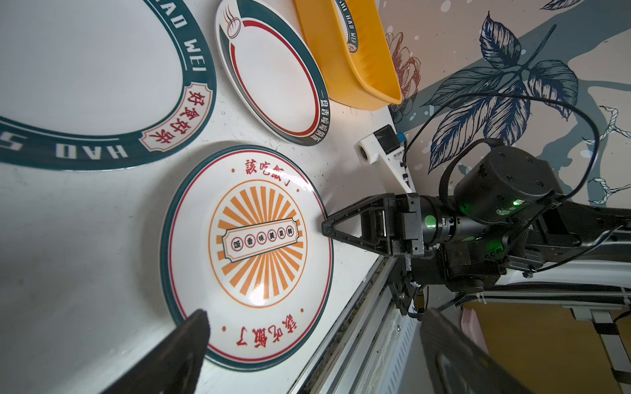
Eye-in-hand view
**To line up with the plate near (246, 251), should the gripper head left or head right?**
left

**With the gripper held still, toward which side of the image should the plastic bin near (334, 47) be moved to come in line with it?**
left

**So to get the plastic bin near (334, 47) to the plate near (246, 251), are we moving it closer to the camera or farther from the camera?**
closer

**To land on the plate near (246, 251), should the plastic bin near (334, 47) move up or down on screen?**
down

